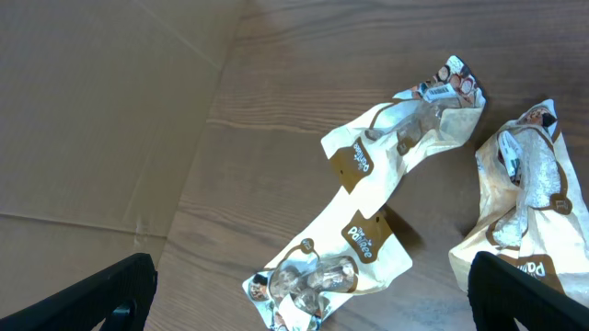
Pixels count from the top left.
1. Which way is the beige snack packet seen at (x=420, y=125) from the fingertips, left or right, and how far (mm)?
Right: 161 millimeters
2. Depth of the beige snack packet seen at (x=420, y=125) from the viewer (mm)?
~389 millimeters
